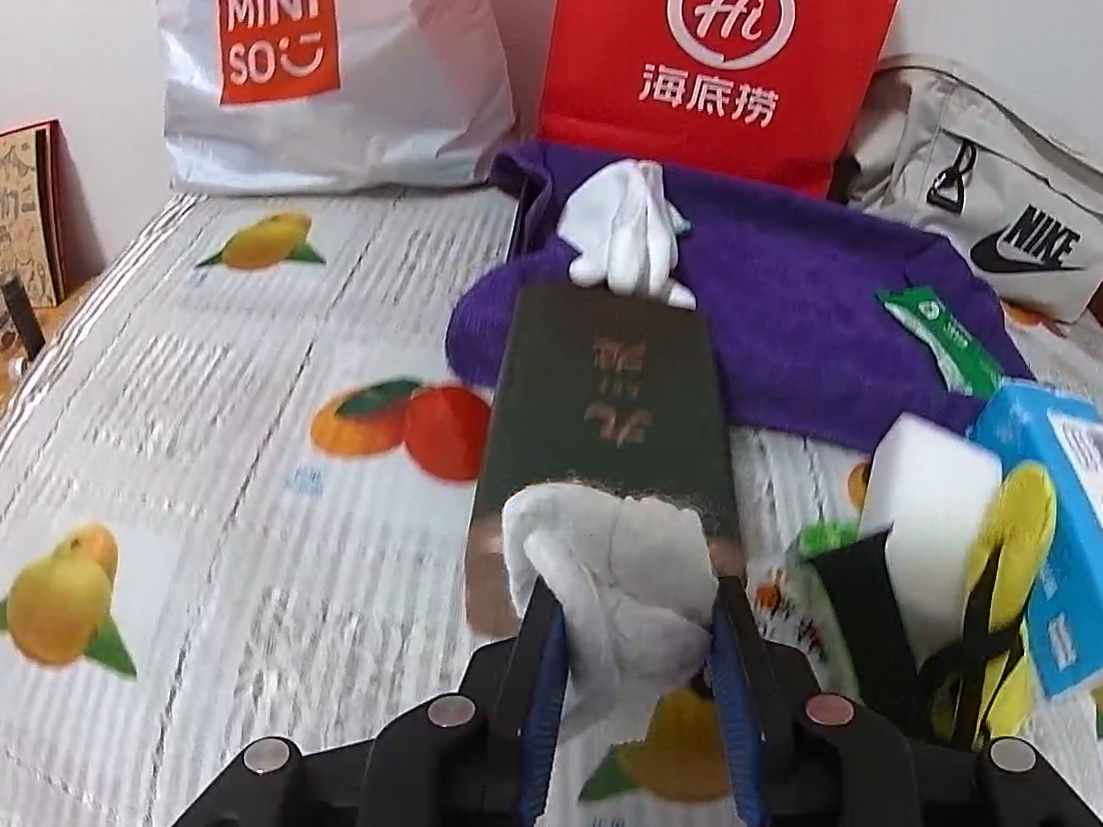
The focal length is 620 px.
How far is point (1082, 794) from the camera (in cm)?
19.0
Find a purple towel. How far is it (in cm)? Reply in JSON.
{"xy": [783, 273], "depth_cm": 39.9}
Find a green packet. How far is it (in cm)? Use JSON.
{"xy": [966, 363], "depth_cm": 36.1}
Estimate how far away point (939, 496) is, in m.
0.199
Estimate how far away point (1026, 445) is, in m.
0.261
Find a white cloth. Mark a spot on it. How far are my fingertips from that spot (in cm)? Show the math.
Where the fingertips would meet: pixel (636, 598), depth: about 13.1 cm
White cloth: pixel (627, 567), depth: about 11.9 cm
Ahead = object depth - fingertip depth = 11.9 - 13.1 = -1.2 cm
Right of the fingertips: about -0.2 cm
Down from the fingertips: about -1.0 cm
Distance = sqrt(ahead^2 + right^2 + down^2) = sqrt((-1.2)^2 + (-0.2)^2 + (-1.0)^2) = 1.6 cm
